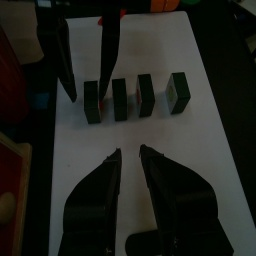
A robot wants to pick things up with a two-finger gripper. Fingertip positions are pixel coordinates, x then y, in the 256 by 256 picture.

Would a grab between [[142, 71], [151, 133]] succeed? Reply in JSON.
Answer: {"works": true}

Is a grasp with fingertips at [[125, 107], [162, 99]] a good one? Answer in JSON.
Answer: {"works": false, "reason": "blocked"}

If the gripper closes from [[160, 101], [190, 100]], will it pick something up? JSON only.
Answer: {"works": true}

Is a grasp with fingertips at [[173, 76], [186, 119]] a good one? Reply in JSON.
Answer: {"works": true}

